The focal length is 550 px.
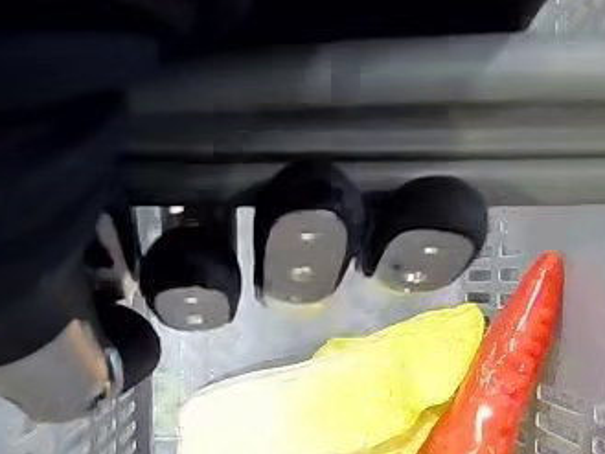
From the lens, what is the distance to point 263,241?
0.288ft

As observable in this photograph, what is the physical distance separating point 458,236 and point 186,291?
42mm

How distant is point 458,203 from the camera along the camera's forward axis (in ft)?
0.29

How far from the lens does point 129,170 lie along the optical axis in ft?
0.29

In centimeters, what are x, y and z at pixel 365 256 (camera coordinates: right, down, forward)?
(1.0, 0.5, 9.7)

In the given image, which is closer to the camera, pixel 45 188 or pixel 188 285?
pixel 45 188

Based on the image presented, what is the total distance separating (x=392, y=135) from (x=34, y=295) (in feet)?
0.18

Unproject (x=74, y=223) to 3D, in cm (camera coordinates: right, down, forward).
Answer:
(-2.6, -0.1, 6.2)

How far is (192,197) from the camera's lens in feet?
0.30

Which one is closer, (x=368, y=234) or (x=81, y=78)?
(x=81, y=78)

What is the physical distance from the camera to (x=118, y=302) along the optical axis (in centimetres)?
9.6

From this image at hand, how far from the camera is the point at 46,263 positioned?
2.46 inches

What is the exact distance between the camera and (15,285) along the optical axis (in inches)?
2.41

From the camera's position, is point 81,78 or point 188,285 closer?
point 81,78

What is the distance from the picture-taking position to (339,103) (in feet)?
0.27

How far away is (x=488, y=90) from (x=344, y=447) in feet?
0.92
